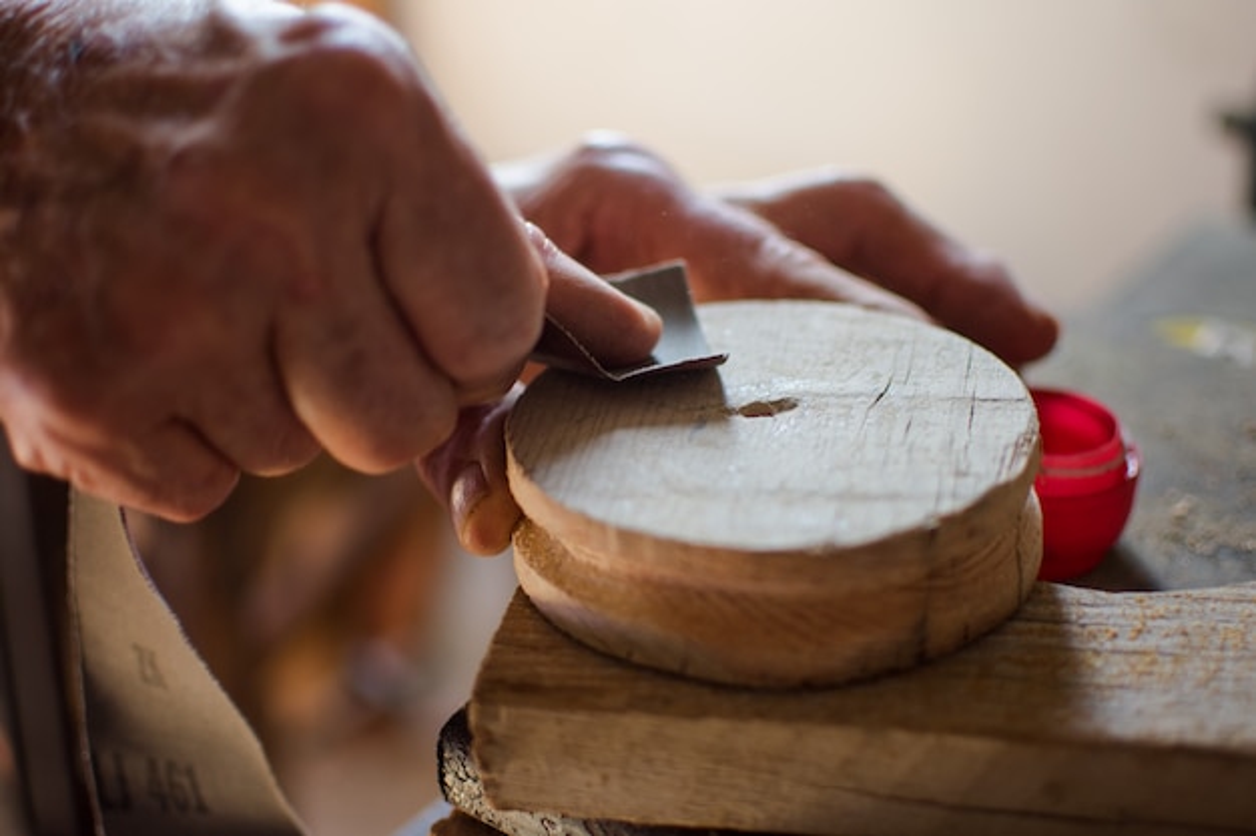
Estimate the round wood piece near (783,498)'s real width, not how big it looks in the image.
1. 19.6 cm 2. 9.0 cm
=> 2
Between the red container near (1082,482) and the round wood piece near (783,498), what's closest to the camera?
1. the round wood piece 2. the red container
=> 1
